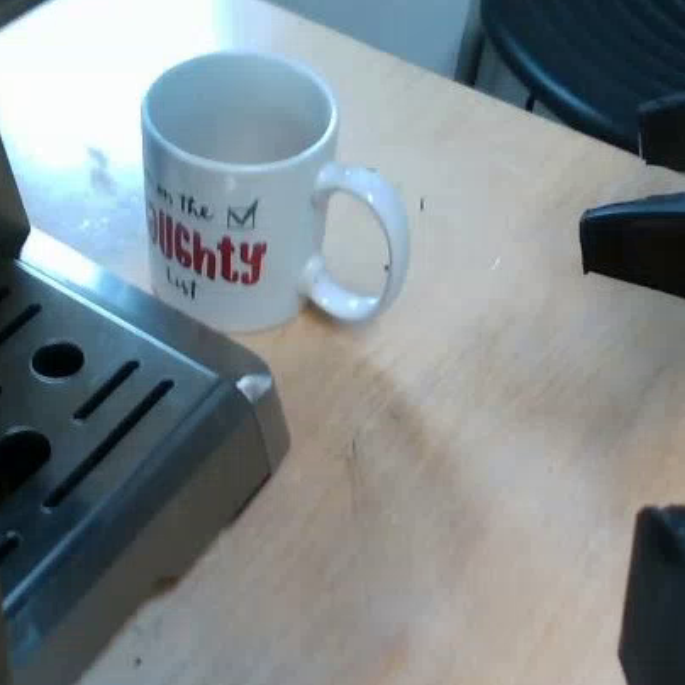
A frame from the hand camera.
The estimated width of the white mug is 9.9 centimeters.
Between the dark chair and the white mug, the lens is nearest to the white mug.
